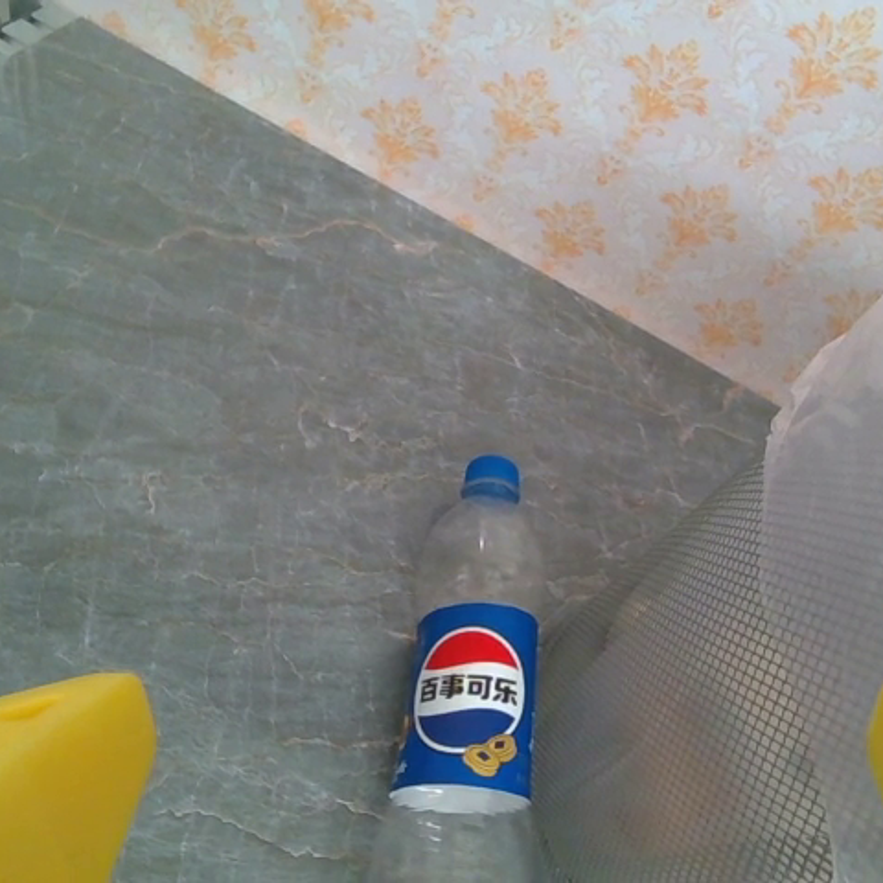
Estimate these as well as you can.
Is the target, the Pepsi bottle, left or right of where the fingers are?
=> left
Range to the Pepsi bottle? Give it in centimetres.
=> 31.9 centimetres
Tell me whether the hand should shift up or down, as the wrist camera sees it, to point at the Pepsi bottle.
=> down
